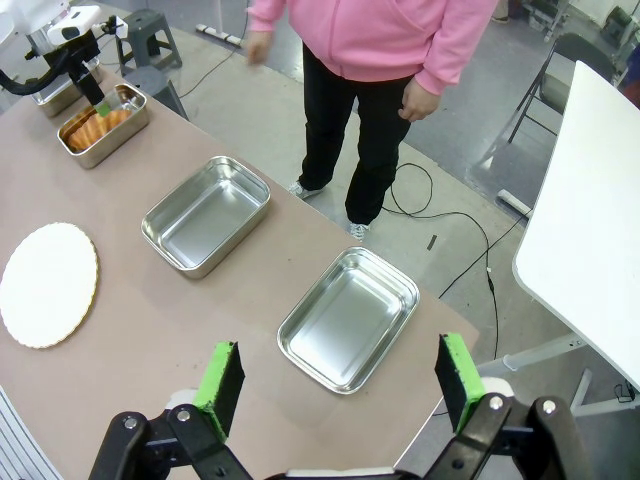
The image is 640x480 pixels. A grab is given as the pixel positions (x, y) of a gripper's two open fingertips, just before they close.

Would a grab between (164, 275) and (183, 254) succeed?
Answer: Yes

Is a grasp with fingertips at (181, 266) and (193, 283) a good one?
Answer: No

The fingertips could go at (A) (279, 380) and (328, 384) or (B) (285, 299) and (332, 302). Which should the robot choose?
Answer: B

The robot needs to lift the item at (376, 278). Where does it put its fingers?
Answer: [[300, 283], [329, 304]]

